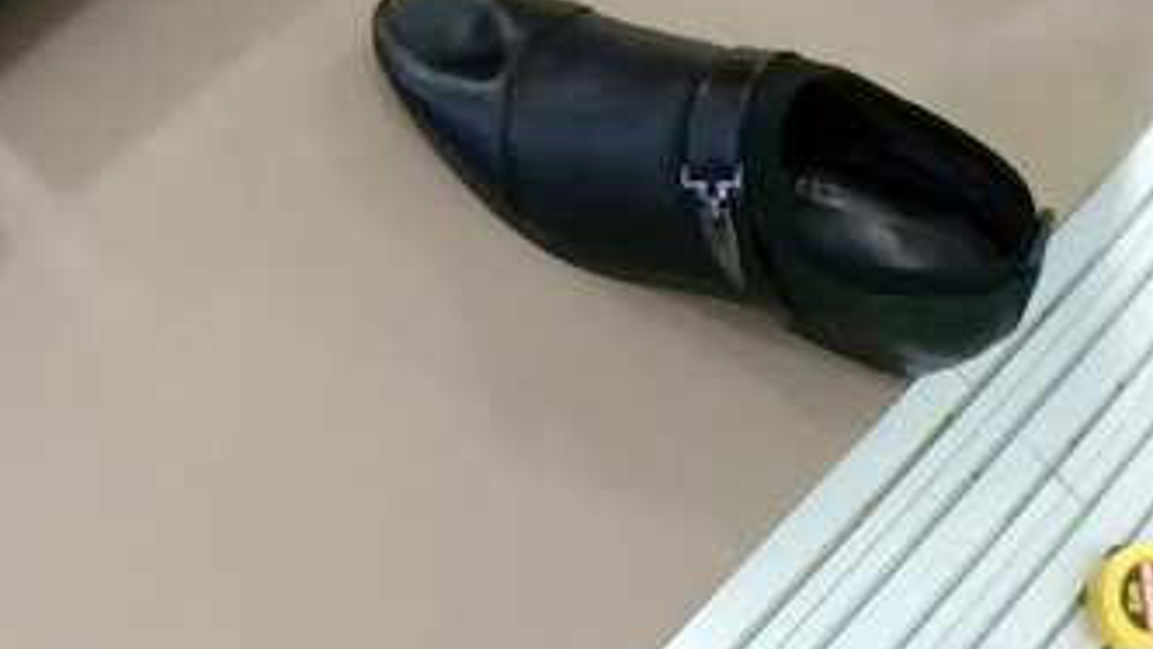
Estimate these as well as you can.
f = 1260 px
How much jaw opening does the shoe near column 769, row 182 require?
1) 44cm
2) 94cm
3) 20cm
4) 9cm
-> 4
